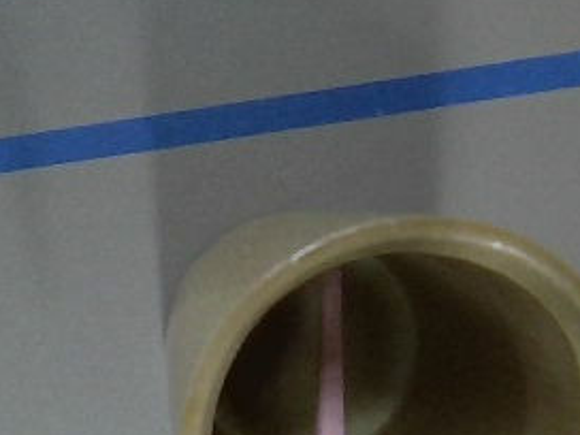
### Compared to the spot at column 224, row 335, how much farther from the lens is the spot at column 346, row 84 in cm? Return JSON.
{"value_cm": 13.0}

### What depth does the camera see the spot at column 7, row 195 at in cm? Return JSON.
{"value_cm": 28.1}

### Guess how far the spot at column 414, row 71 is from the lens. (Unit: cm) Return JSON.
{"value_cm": 29.6}

